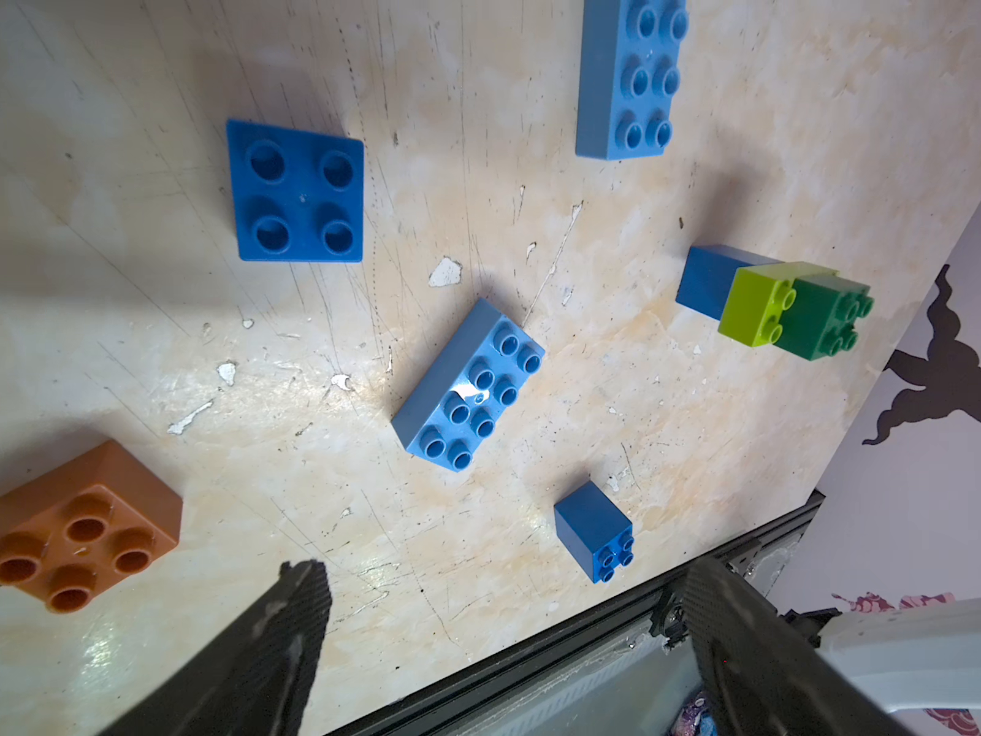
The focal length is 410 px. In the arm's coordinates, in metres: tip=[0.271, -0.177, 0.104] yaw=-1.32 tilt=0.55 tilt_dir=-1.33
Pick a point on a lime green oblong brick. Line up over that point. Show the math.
Lime green oblong brick: at (761, 297)
Where the gripper would land: (381, 392)
Error right in the image ≈ 0.162 m
Error up in the image ≈ 0.024 m
Image right, in the arm's axes = (cos(yaw), sin(yaw)) = (cos(-1.32), sin(-1.32)) = (0.248, -0.969)
Image up, in the arm's axes = (-sin(yaw), cos(yaw)) = (0.969, 0.248)
Move = error right × image right + error up × image up = 0.162 × (0.248, -0.969) + 0.024 × (0.969, 0.248) = (0.063, -0.151) m
New position = tip + move = (0.271, -0.177) + (0.063, -0.151) = (0.334, -0.328) m
Distance to move = √(0.063² + (-0.151)²) = 0.164 m
Lined up already (within 0.02 m)? 0.164 ≥ 0.02, so no
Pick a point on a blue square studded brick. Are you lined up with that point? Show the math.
Blue square studded brick: at (295, 170)
Where the gripper would land: (381, 392)
Error right in the image ≈ -0.018 m
Error up in the image ≈ 0.079 m
Image right, in the arm's axes = (cos(yaw), sin(yaw)) = (cos(-1.32), sin(-1.32)) = (0.248, -0.969)
Image up, in the arm's axes = (-sin(yaw), cos(yaw)) = (0.969, 0.248)
Move = error right × image right + error up × image up = -0.018 × (0.248, -0.969) + 0.079 × (0.969, 0.248) = (0.072, 0.037) m
New position = tip + move = (0.271, -0.177) + (0.072, 0.037) = (0.343, -0.140) m
Distance to move = √(0.072² + 0.037²) = 0.081 m
Lined up (within 0.02 m)? 0.081 ≥ 0.02, so no
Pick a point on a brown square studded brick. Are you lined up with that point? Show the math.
Brown square studded brick: at (82, 527)
Where the gripper would land: (381, 392)
Error right in the image ≈ -0.088 m
Error up in the image ≈ -0.001 m
Image right, in the arm's axes = (cos(yaw), sin(yaw)) = (cos(-1.32), sin(-1.32)) = (0.248, -0.969)
Image up, in the arm's axes = (-sin(yaw), cos(yaw)) = (0.969, 0.248)
Move = error right × image right + error up × image up = -0.088 × (0.248, -0.969) + (-0.001) × (0.969, 0.248) = (-0.023, 0.085) m
New position = tip + move = (0.271, -0.177) + (-0.023, 0.085) = (0.248, -0.092) m
Distance to move = √((-0.023)² + 0.085²) = 0.088 m
Lined up (within 0.02 m)? 0.088 ≥ 0.02, so no
